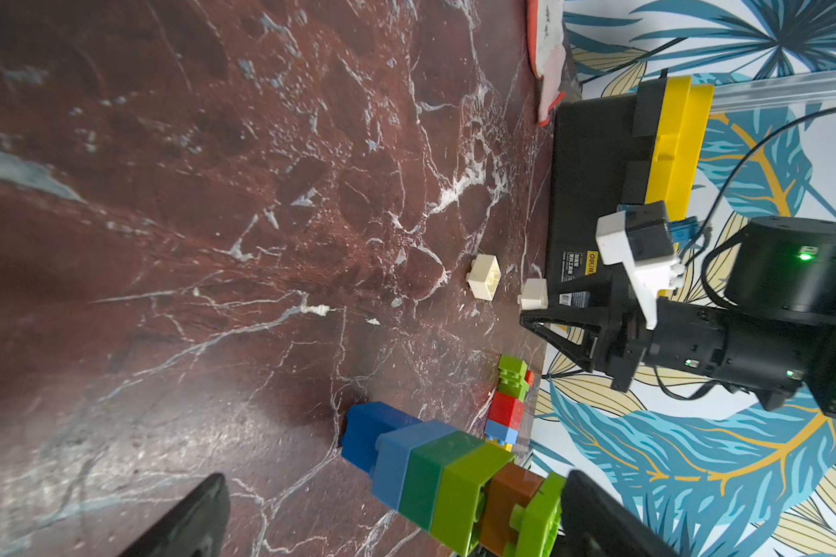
Reading the image from its top edge downward, does the cream lego brick located at 484,271 come after the green brick located at 434,455?
Answer:
No
Cropping in from just one edge, from which edge, bottom or top, would the green brick located at 434,455 survive longer than the cream lego brick located at 484,271?
Answer:
Top
Does reaching the cream lego brick located at 484,271 with the camera take a longer move than reaching the green brick located at 434,455?
Answer:
Yes
Which statement about distance from the camera is false: the cream lego brick located at 484,271 is nearer or the green brick located at 434,455 is nearer?
Answer:
The cream lego brick is nearer
